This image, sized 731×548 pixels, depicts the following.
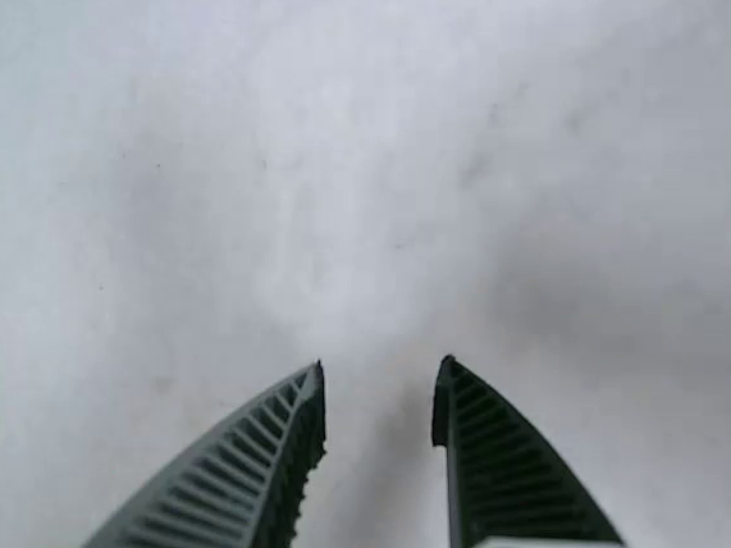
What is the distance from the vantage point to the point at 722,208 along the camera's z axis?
13.2 centimetres

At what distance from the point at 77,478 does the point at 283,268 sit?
83mm

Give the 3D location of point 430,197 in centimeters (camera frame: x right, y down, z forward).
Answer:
(1.7, -2.0, 15.1)

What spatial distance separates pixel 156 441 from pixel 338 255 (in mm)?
71

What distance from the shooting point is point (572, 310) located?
0.14 meters

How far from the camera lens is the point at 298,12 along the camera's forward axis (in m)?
0.17

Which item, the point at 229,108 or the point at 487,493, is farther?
the point at 229,108

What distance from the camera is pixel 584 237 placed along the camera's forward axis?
13.9 centimetres

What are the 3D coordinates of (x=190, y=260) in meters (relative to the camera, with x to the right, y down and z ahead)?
(-0.051, -0.004, 0.167)

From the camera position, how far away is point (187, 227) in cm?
16.9

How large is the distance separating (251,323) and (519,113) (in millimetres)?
90

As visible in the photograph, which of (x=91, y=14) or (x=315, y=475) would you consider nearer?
(x=315, y=475)

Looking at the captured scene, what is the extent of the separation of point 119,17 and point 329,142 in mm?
93

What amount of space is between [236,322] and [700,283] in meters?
0.11

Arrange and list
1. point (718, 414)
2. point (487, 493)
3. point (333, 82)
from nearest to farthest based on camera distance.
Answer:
point (487, 493)
point (718, 414)
point (333, 82)

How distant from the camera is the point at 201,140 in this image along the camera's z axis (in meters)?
0.17

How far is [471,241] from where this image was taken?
146 mm

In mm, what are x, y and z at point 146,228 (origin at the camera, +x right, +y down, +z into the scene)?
(-66, -14, 173)

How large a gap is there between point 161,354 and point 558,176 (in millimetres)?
116

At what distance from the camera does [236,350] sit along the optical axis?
15.7 centimetres

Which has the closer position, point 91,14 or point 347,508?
point 347,508

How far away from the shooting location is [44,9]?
0.20m

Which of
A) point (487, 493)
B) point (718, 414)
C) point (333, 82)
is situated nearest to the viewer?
point (487, 493)
